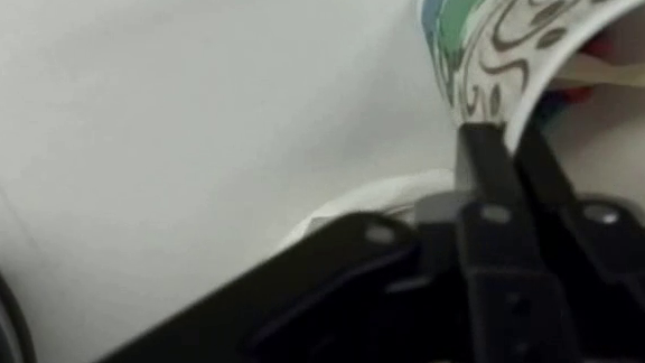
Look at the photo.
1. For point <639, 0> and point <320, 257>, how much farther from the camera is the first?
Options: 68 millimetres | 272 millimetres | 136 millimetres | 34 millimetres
34 millimetres
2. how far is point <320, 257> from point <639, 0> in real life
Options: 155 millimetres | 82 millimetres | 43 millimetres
82 millimetres
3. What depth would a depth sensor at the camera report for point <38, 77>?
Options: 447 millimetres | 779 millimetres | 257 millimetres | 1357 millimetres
257 millimetres
